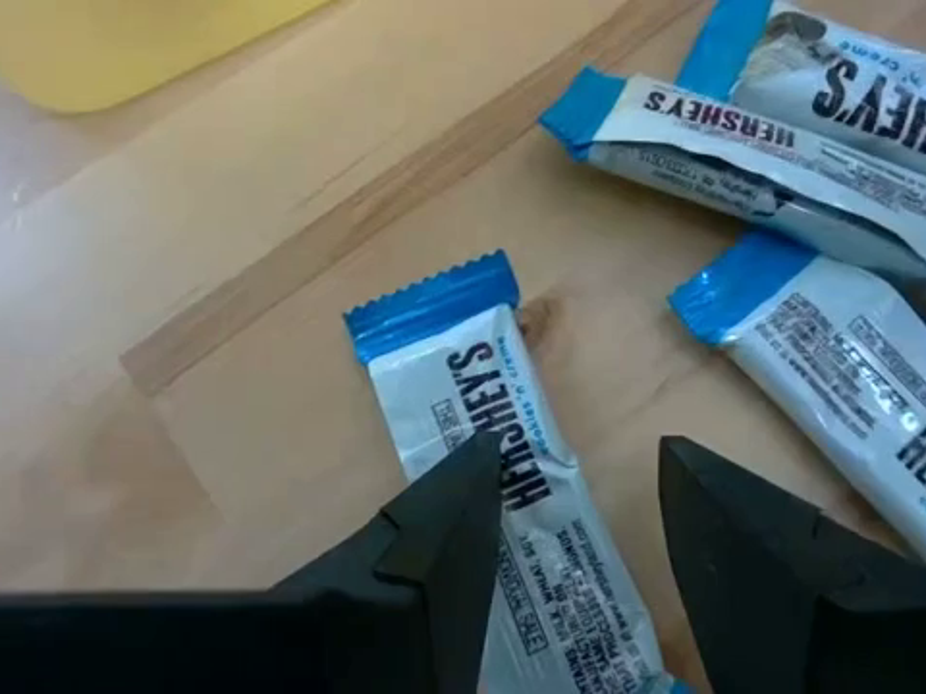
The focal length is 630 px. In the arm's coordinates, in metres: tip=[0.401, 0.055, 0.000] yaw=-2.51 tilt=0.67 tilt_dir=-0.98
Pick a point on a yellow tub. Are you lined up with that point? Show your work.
Yellow tub: at (114, 39)
Where the gripper would land if lowered straight down: (582, 461)
Gap right in the picture ≈ -0.094 m
Gap up in the picture ≈ 0.085 m
Picture right, in the arm's axes = (cos(yaw), sin(yaw)) = (cos(-2.51), sin(-2.51)) = (-0.807, -0.590)
Picture up, in the arm's axes = (-sin(yaw), cos(yaw)) = (0.590, -0.807)
Move = gap right * picture right + gap up * picture up = -0.094 * (-0.807, -0.590) + 0.085 * (0.590, -0.807) = (0.126, -0.013) m
Goal = tip + move = (0.401, 0.055) + (0.126, -0.013) = (0.527, 0.042) m
Length of the move = sqrt(0.126^2 + (-0.013)^2) = 0.127 m
Lined up (within 0.02 m)? 0.127 >= 0.02, so no
